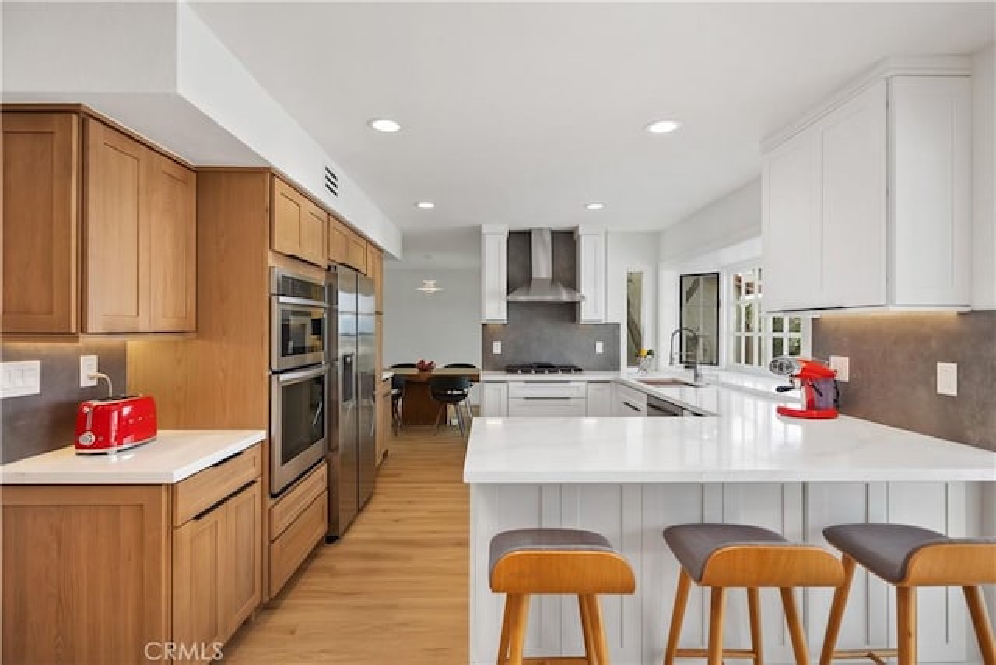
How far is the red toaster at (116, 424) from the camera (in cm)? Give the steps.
Endpoints: (74, 431), (158, 423)
Actual span ≈ 30.1 cm
Span in the image = √((158 - 74)² + (431 - 423)²) = 84 px
Focal length ≈ 520 px
Distance from the camera = focal length · actual span / span in the image = 520 · 30.1 / 84 = 186.3 cm
